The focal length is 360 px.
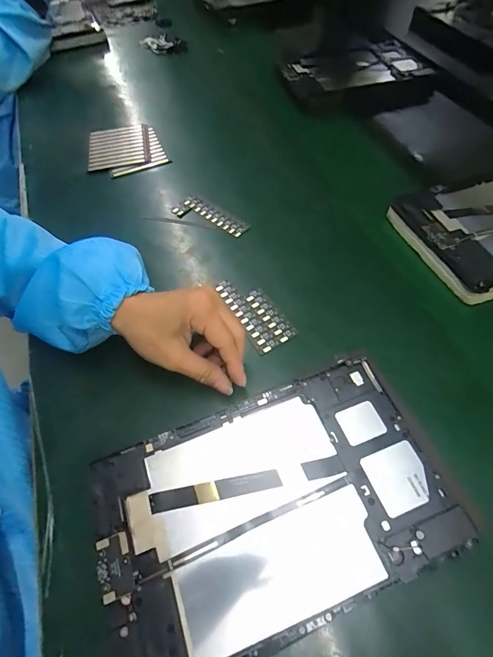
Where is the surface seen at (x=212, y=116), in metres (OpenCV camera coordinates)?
(-0.097, -0.599, 1.017)

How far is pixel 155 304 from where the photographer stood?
288 mm

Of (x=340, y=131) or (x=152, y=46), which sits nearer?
(x=340, y=131)

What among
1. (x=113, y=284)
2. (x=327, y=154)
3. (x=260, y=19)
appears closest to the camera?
(x=113, y=284)

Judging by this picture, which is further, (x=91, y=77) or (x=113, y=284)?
(x=91, y=77)

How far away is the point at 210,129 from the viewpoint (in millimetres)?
1055

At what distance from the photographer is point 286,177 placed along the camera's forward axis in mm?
879

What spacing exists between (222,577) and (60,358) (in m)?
0.39

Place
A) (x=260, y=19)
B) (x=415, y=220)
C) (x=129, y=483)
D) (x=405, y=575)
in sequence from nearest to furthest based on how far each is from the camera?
(x=405, y=575) < (x=129, y=483) < (x=415, y=220) < (x=260, y=19)

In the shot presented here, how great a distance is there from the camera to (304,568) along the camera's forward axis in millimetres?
419

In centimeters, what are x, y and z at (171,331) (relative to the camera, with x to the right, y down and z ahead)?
(-5.9, 0.2, 28.2)

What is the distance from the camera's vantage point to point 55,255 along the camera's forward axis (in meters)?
0.30

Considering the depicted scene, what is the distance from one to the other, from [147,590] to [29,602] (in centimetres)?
15.9

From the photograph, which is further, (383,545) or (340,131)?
(340,131)

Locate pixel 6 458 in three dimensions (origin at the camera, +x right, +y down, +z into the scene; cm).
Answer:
(-18.6, 10.1, 28.0)

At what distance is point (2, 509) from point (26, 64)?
0.70 metres

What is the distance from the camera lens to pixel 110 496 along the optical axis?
0.26 meters

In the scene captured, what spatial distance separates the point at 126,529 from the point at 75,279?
192 millimetres

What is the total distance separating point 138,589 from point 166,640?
33mm

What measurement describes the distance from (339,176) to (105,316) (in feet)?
2.04

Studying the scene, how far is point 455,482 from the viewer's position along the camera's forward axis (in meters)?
0.27

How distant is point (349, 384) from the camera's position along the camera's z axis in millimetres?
296

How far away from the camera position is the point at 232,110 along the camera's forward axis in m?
0.95
